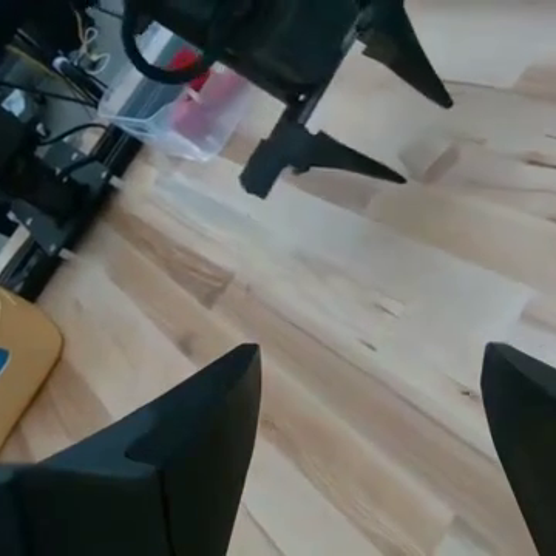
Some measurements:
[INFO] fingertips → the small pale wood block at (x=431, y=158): 301 mm
